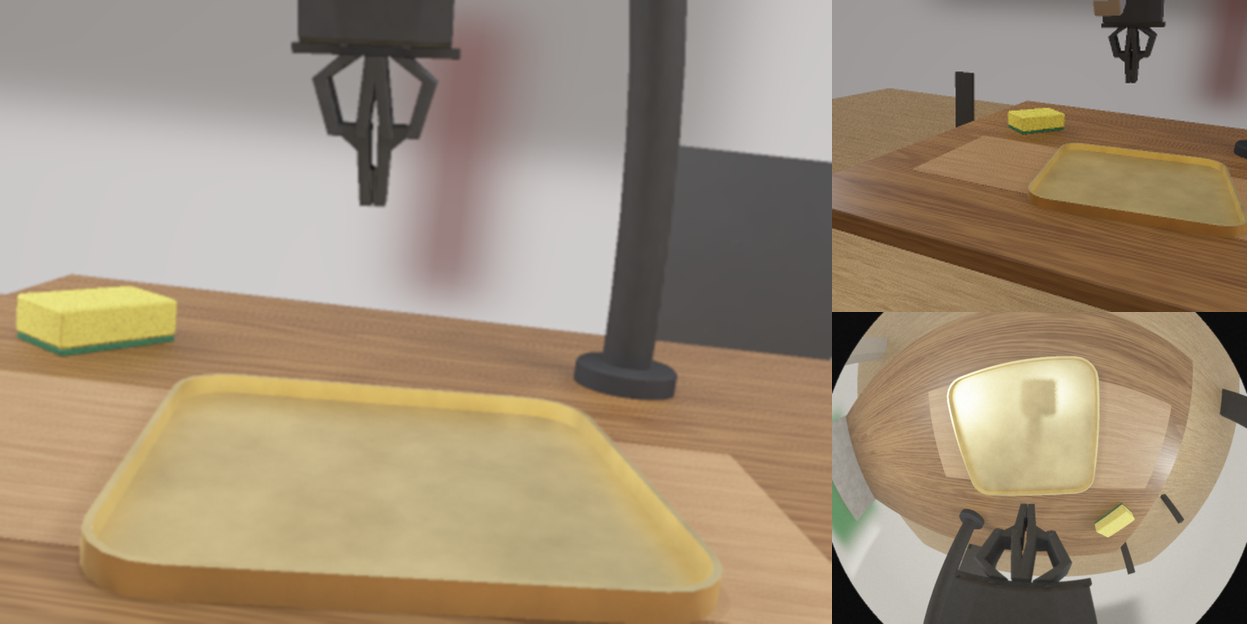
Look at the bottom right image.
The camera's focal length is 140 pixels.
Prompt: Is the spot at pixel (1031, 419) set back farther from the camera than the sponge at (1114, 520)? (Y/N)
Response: N

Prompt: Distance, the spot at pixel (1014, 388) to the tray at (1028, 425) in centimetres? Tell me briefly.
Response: That's roughly 8cm.

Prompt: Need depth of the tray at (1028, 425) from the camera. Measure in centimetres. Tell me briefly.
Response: Roughly 25cm from the viewpoint.

